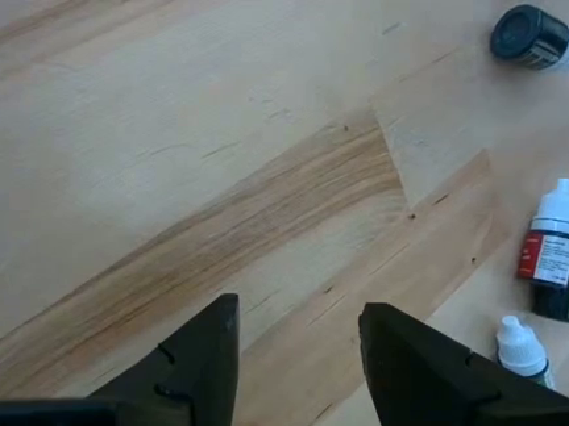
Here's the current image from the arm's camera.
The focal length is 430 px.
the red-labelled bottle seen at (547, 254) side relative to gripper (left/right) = right
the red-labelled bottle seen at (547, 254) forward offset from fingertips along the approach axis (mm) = 71
